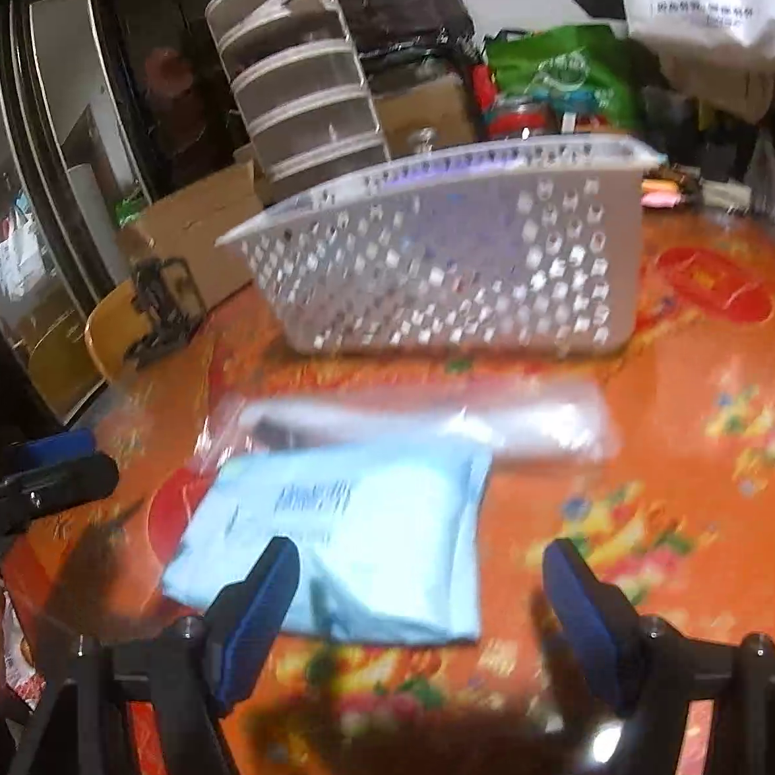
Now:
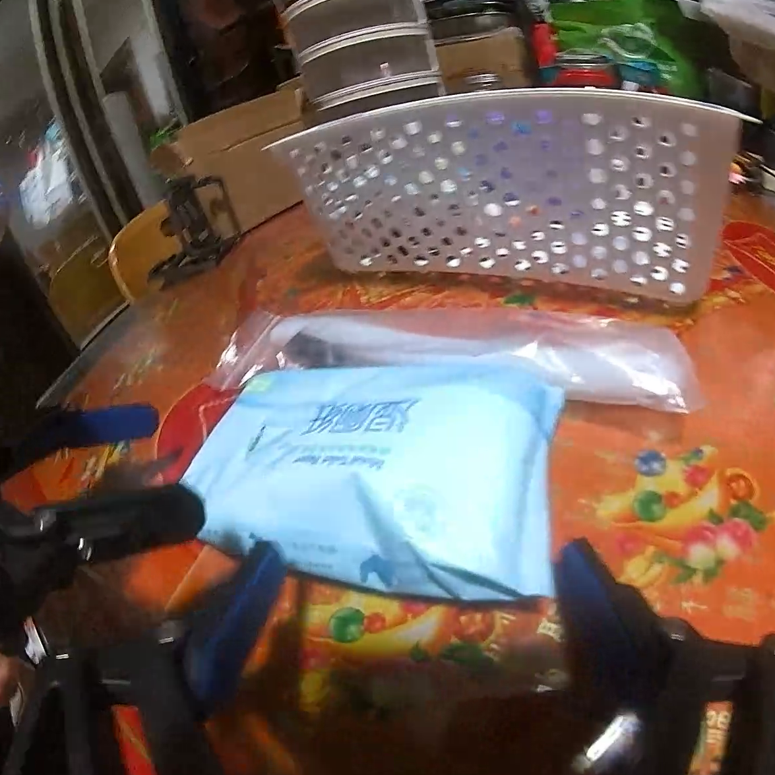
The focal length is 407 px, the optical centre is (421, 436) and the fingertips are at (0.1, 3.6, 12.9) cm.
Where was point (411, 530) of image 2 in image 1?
[359, 590]
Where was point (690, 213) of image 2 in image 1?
[604, 264]
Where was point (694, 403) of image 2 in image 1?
[612, 448]
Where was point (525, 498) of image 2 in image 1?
[452, 555]
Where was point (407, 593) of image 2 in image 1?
[364, 641]
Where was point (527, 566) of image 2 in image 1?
[455, 612]
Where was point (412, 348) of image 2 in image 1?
[360, 428]
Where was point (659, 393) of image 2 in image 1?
[577, 445]
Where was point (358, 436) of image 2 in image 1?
[313, 514]
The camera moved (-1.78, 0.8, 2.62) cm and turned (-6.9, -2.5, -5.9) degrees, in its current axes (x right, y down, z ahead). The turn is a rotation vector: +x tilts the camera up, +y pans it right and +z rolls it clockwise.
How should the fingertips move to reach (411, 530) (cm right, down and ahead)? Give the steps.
In image 1: (359, 590)
Lens distortion: too large to triangulate
Depth by eye ≈ 11.1 cm
Right of the camera = (x - centre x) * depth / focal length = (411 - 421) * 11.1 / 407 = -0.3 cm
Down from the camera = (y - centre y) * depth / focal length = (530 - 436) * 11.1 / 407 = 2.6 cm
Offset = (right, down, depth) - fingertips = (-0.3, 2.6, 11.1) - (0.1, 3.6, 12.9) = (-0.4, -1.0, -1.8) cm
Between the fingers? maybe
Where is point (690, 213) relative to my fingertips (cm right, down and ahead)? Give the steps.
In image 1: (604, 264)
Lens distortion: too large to triangulate
Depth by eye ≈ 14.4 cm
Right of the camera ≈ 13.1 cm
Down from the camera ≈ -10.9 cm
Offset = (right, down, depth) - fingertips = (13.1, -10.9, 14.4) - (0.1, 3.6, 12.9) = (13.0, -14.5, 1.5) cm
Between the fingers? no
